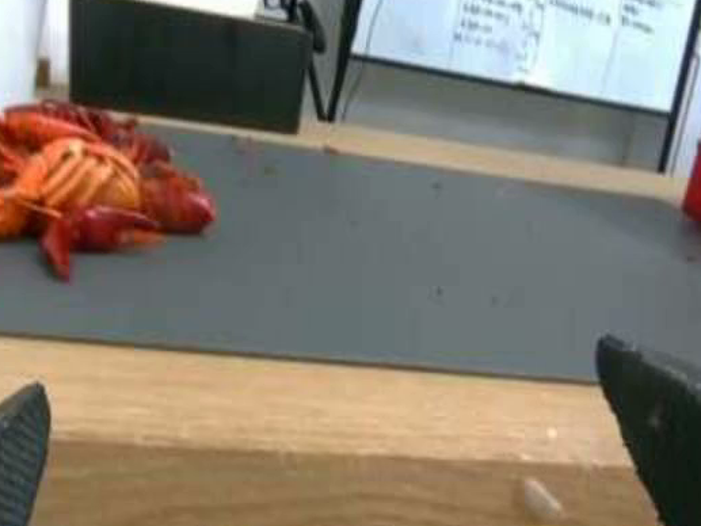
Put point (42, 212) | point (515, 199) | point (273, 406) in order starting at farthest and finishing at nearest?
point (515, 199) → point (42, 212) → point (273, 406)

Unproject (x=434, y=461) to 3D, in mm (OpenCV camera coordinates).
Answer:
(22, 40, 179)

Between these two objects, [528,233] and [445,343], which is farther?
[528,233]

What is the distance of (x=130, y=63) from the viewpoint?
602 millimetres

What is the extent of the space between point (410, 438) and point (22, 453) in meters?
0.109

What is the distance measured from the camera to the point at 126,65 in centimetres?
60.1

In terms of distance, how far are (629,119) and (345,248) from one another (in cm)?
345.3

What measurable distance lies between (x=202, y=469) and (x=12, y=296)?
91 mm

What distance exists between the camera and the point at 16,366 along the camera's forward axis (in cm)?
17.1

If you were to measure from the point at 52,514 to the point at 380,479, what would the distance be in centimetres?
8.5

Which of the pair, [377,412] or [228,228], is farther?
[228,228]

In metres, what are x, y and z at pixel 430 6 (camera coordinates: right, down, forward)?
(0.302, -0.751, 2.701)

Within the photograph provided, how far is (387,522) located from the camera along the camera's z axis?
0.590 ft

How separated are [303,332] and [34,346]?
0.291 feet

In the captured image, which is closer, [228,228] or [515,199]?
[228,228]

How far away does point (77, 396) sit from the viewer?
6.48 inches

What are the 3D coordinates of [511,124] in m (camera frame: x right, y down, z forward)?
(0.748, -0.486, 3.280)

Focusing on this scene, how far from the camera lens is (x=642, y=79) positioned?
122.09 inches

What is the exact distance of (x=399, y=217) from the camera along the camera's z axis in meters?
0.414

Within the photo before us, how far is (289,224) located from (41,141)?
0.133 metres

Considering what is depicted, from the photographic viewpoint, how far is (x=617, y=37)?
118.25 inches

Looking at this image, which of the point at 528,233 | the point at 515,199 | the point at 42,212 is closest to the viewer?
the point at 42,212

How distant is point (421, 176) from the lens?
56.7 centimetres
